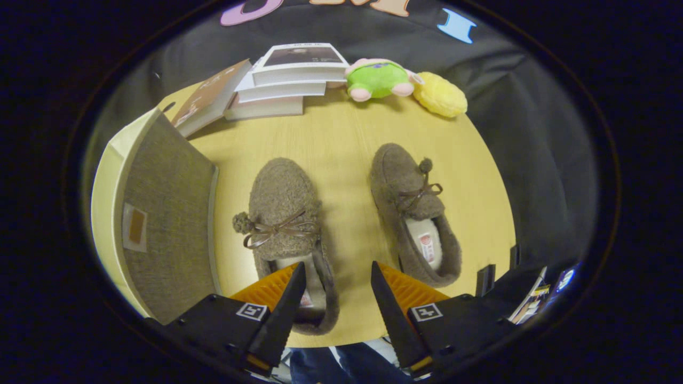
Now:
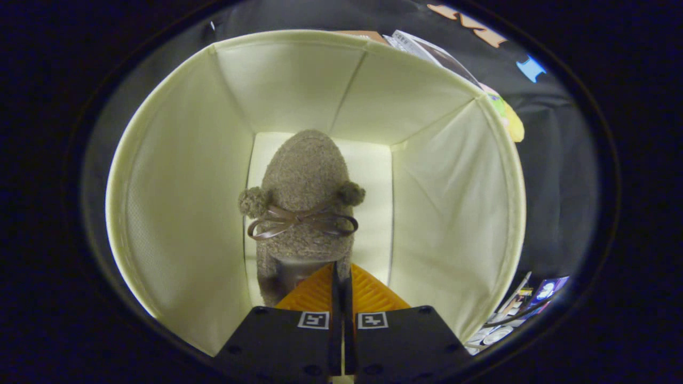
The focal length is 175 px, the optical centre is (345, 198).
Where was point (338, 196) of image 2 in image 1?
moved
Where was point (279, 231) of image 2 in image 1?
moved
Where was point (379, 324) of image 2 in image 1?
on the gripper
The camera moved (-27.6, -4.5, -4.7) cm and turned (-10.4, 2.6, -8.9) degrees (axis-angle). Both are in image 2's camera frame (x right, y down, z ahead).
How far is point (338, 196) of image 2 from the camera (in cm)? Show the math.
In image 1: it moved, so can't triangulate
Estimated depth ≈ 12.1 cm
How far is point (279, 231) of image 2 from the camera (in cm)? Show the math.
In image 1: it moved, so can't triangulate
Estimated depth ≈ 11.2 cm
